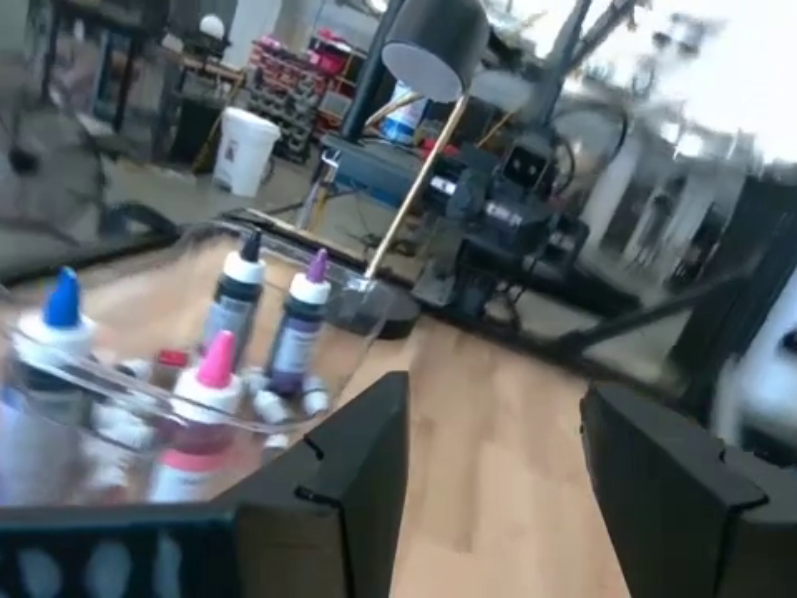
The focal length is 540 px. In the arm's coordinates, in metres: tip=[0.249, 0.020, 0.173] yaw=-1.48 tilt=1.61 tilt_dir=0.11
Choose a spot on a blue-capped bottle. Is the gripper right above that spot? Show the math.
Blue-capped bottle: at (44, 406)
Spot straight below the gripper: below the image
Offset right in the image ≈ -0.162 m
Offset up in the image ≈ 0.125 m
Image right, in the arm's axes = (cos(yaw), sin(yaw)) = (cos(-1.48), sin(-1.48)) = (0.091, -0.996)
Image up, in the arm's axes = (-sin(yaw), cos(yaw)) = (0.996, 0.091)
Move = offset right * image right + offset up * image up = -0.162 * (0.091, -0.996) + 0.125 * (0.996, 0.091) = (0.110, 0.173) m
Target = tip + move = (0.249, 0.020) + (0.110, 0.173) = (0.359, 0.193) m
Distance to move = sqrt(0.110^2 + 0.173^2) = 0.205 m
Lined up (within 0.02 m)? 0.205 >= 0.02, so no
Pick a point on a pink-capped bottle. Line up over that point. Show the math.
Pink-capped bottle: at (195, 459)
Spot straight below the gripper: below the image
Offset right in the image ≈ -0.087 m
Offset up in the image ≈ 0.119 m
Image right, in the arm's axes = (cos(yaw), sin(yaw)) = (cos(-1.48), sin(-1.48)) = (0.091, -0.996)
Image up, in the arm's axes = (-sin(yaw), cos(yaw)) = (0.996, 0.091)
Move = offset right * image right + offset up * image up = -0.087 * (0.091, -0.996) + 0.119 * (0.996, 0.091) = (0.111, 0.097) m
Target = tip + move = (0.249, 0.020) + (0.111, 0.097) = (0.360, 0.117) m
Distance to move = sqrt(0.111^2 + 0.097^2) = 0.147 m
Already lined up (within 0.02 m)? 0.147 >= 0.02, so no
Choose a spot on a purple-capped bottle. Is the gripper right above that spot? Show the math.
Purple-capped bottle: at (309, 288)
Spot straight below the gripper: below the image
Offset right in the image ≈ -0.089 m
Offset up in the image ≈ 0.299 m
Image right, in the arm's axes = (cos(yaw), sin(yaw)) = (cos(-1.48), sin(-1.48)) = (0.091, -0.996)
Image up, in the arm's axes = (-sin(yaw), cos(yaw)) = (0.996, 0.091)
Move = offset right * image right + offset up * image up = -0.089 * (0.091, -0.996) + 0.299 * (0.996, 0.091) = (0.290, 0.116) m
Target = tip + move = (0.249, 0.020) + (0.290, 0.116) = (0.539, 0.136) m
Distance to move = sqrt(0.290^2 + 0.116^2) = 0.312 m
Lined up (within 0.02 m)? 0.312 >= 0.02, so no
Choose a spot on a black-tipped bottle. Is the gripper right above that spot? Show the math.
Black-tipped bottle: at (239, 288)
Spot straight below the gripper: below the image
Offset right in the image ≈ -0.130 m
Offset up in the image ≈ 0.267 m
Image right, in the arm's axes = (cos(yaw), sin(yaw)) = (cos(-1.48), sin(-1.48)) = (0.091, -0.996)
Image up, in the arm's axes = (-sin(yaw), cos(yaw)) = (0.996, 0.091)
Move = offset right * image right + offset up * image up = -0.130 * (0.091, -0.996) + 0.267 * (0.996, 0.091) = (0.254, 0.154) m
Target = tip + move = (0.249, 0.020) + (0.254, 0.154) = (0.503, 0.174) m
Distance to move = sqrt(0.254^2 + 0.154^2) = 0.297 m
Lined up (within 0.02 m)? 0.297 >= 0.02, so no
